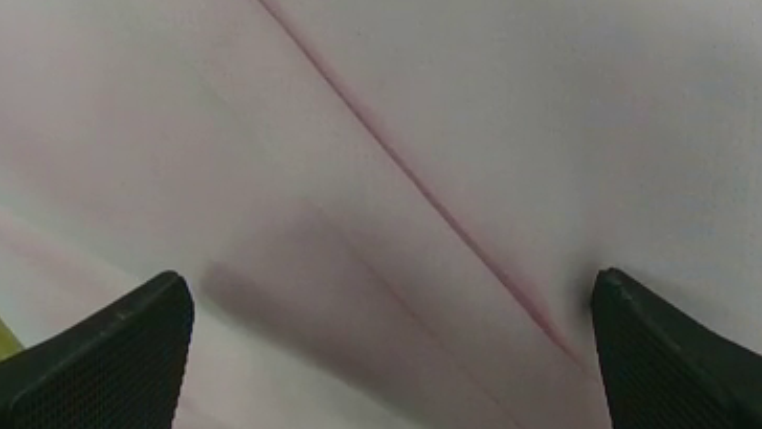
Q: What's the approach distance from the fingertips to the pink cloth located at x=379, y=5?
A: 4 cm
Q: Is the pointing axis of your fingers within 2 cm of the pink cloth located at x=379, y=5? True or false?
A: false
